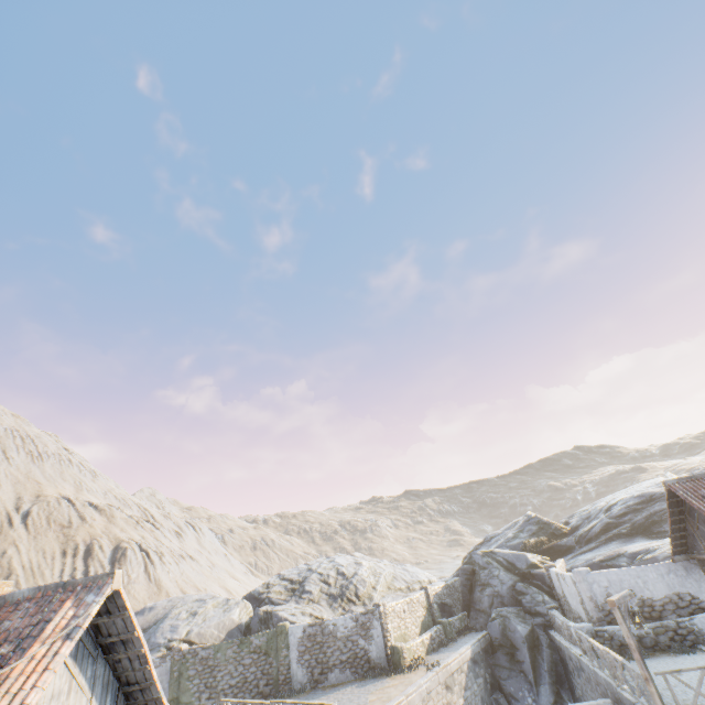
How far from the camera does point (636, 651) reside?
1054 centimetres

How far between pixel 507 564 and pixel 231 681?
781 inches

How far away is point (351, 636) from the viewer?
20.8 meters

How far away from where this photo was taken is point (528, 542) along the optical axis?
30797 millimetres

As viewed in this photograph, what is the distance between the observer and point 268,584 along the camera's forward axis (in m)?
31.1

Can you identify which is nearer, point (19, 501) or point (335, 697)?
point (335, 697)

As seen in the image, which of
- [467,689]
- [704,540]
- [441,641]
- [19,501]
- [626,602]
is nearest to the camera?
[626,602]

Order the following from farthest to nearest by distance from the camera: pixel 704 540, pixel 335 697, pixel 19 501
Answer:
pixel 19 501, pixel 335 697, pixel 704 540

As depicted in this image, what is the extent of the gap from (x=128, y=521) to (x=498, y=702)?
58371mm

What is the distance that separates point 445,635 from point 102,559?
4428 centimetres

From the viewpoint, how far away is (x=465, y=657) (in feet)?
66.5

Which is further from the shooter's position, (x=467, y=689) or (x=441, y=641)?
(x=441, y=641)

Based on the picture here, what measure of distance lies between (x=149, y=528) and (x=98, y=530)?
368 inches

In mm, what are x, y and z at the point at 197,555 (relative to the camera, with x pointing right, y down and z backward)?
(-28786, 37801, -65562)

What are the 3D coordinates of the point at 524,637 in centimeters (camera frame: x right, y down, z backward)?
(1047, 1729, -2141)

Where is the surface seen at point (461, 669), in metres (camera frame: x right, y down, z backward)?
(6.02, 17.58, -19.56)

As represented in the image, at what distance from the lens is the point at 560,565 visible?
82.5ft

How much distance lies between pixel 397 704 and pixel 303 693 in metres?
7.16

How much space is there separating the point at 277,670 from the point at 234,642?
2989mm

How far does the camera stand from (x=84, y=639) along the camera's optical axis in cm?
676

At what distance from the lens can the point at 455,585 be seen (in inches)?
1153

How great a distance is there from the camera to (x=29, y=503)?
5250 cm
